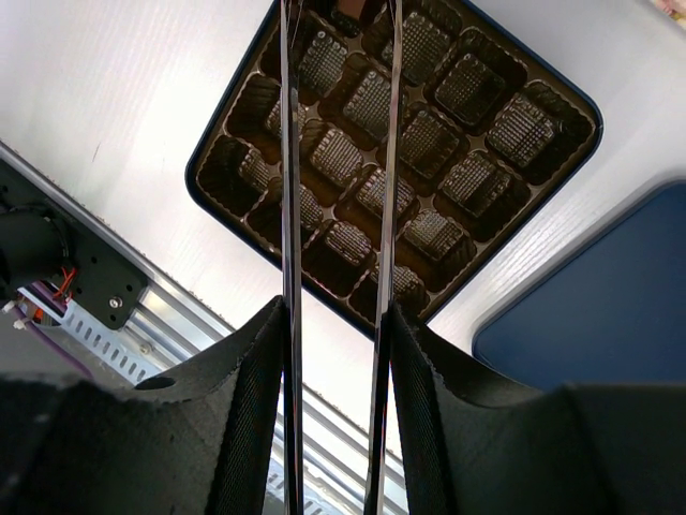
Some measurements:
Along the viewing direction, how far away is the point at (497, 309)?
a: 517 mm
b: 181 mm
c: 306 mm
c

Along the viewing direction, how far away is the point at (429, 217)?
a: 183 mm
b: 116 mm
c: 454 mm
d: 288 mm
d

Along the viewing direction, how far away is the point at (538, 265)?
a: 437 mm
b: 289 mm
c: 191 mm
b

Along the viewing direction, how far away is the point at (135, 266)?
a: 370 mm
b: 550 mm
a

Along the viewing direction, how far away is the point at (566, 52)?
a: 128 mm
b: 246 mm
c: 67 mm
b

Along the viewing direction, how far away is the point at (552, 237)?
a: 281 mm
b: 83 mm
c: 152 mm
a

